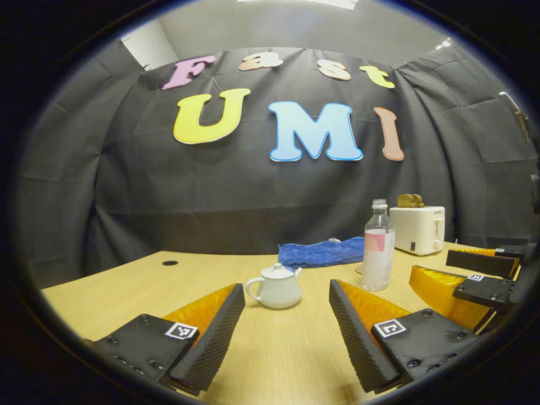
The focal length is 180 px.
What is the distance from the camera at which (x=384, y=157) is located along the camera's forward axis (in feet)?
2.19

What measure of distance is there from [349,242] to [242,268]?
1.336 feet

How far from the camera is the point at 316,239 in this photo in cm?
66.6

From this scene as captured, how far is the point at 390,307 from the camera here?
7.4 centimetres

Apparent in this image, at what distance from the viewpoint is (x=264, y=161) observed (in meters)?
0.67

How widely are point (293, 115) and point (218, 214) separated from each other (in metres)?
0.56

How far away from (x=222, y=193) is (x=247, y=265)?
1.037 feet

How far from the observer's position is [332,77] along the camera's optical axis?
69.4cm

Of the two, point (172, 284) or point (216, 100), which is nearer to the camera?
point (172, 284)

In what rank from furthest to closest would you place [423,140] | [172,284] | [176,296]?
[423,140] → [172,284] → [176,296]

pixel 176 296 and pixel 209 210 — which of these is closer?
pixel 176 296

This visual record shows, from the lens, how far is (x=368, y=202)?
662mm

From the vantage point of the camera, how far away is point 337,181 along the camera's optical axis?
664mm

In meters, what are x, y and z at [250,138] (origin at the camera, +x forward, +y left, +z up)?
(0.683, 0.082, 0.296)

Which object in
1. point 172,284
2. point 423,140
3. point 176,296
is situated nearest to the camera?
point 176,296

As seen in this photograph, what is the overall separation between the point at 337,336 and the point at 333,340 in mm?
12

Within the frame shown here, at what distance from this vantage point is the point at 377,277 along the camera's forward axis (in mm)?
277

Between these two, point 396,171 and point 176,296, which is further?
point 396,171

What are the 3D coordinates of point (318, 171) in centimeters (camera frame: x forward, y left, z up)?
(66.7, -18.4, 13.8)

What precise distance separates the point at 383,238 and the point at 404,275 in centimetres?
17.3

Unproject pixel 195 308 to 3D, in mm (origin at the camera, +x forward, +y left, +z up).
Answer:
(91, 50, -77)

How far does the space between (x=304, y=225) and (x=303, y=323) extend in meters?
0.47

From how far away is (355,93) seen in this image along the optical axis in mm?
683
